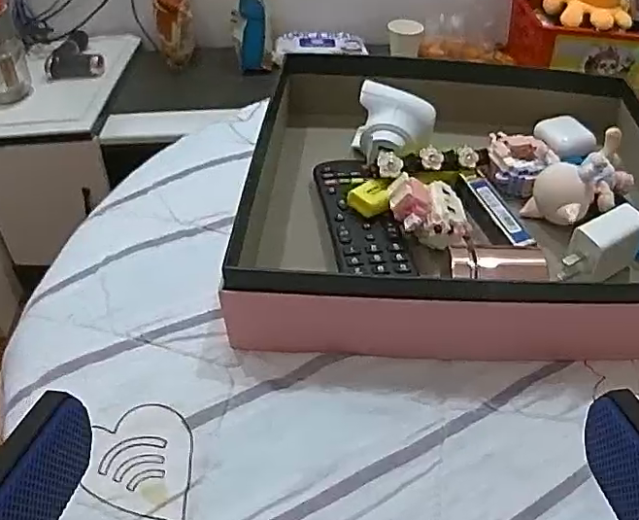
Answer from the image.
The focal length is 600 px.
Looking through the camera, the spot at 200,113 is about 43 in away.
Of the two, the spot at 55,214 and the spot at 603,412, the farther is the spot at 55,214.
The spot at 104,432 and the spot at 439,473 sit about 7 in from each other.
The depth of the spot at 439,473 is 11 in.
